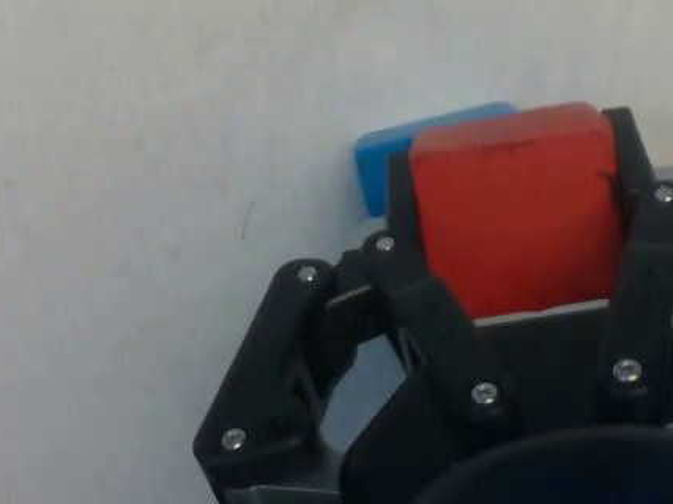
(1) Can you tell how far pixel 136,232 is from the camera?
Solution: 0.338 metres.
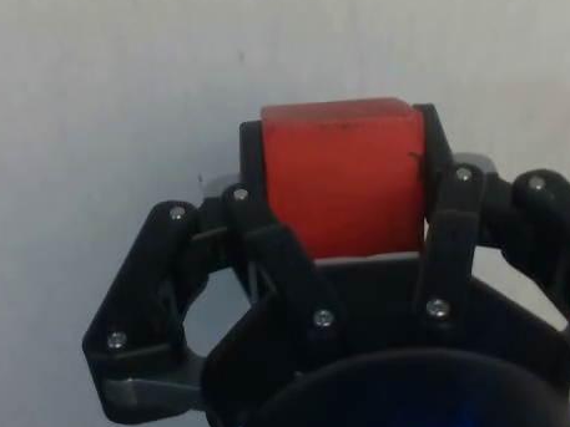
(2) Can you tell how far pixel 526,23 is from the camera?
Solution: 0.378 metres.
